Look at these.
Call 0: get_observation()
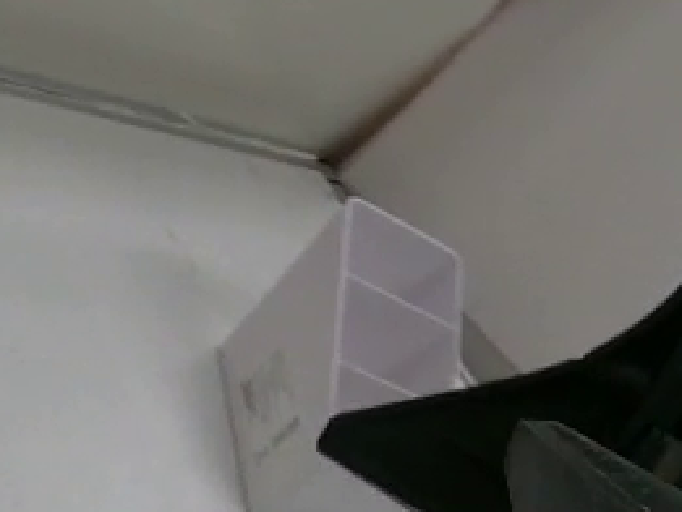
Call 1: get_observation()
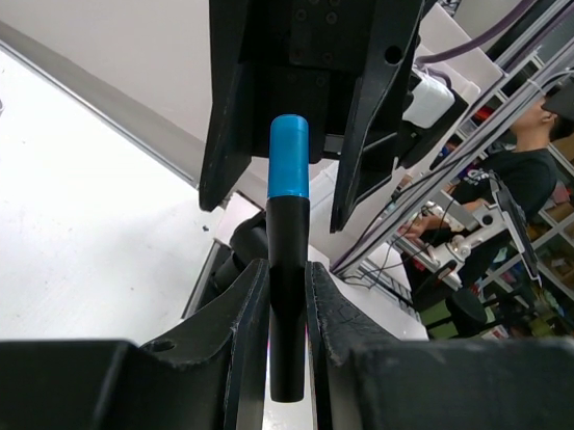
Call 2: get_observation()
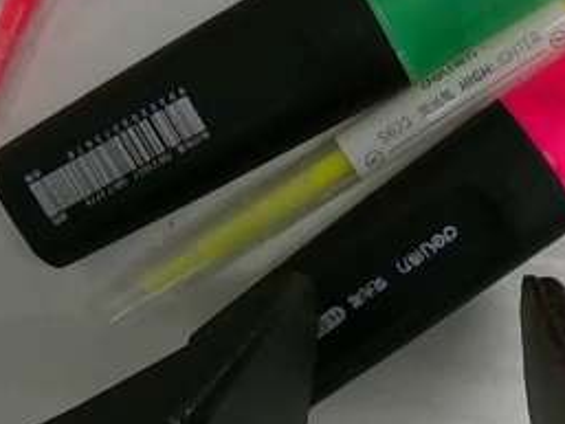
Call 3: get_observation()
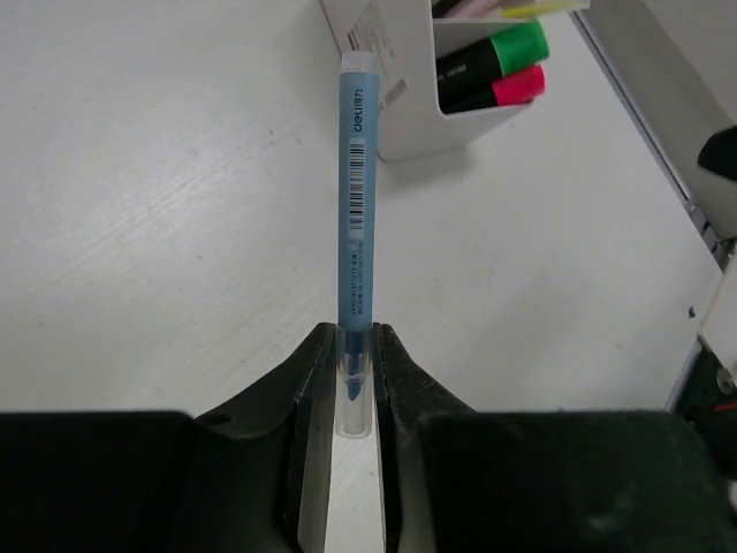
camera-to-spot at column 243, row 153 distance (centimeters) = 27.8
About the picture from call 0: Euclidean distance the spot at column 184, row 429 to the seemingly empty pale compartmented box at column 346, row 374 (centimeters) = 9.7
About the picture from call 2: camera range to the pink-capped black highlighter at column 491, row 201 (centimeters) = 14.6
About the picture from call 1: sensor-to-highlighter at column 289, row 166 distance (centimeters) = 15.0
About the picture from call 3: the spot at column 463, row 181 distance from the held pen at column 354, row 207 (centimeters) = 24.8
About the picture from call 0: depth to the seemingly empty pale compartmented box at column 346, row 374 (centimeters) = 56.2
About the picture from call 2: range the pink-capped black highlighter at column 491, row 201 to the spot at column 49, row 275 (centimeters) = 8.3
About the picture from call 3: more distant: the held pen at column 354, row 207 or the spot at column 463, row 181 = spot at column 463, row 181
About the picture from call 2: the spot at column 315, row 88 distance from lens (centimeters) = 14.9
